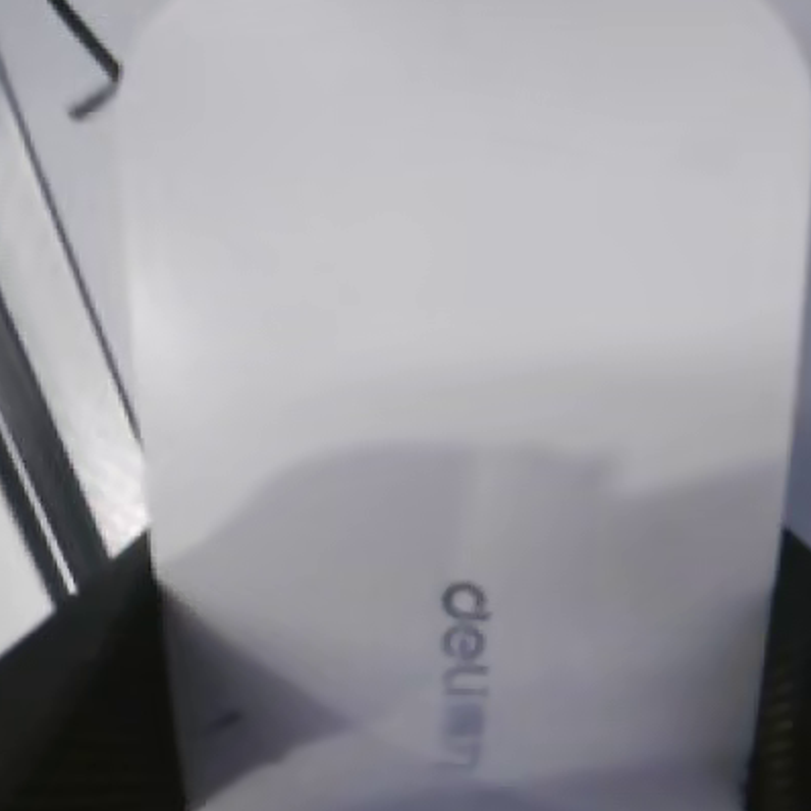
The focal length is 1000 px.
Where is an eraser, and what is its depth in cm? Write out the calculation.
Location: (467, 325)
Edge pixels: (143, 422), (791, 422)
Apparent span = 791 - 143 = 648 px
Physical span: about 6.0 cm
Distance = focal length * physical span / apparent span = 1000 * 6.0 / 648 = 9.3 cm
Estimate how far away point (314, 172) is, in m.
0.086
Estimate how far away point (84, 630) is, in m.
0.090
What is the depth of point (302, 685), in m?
0.100
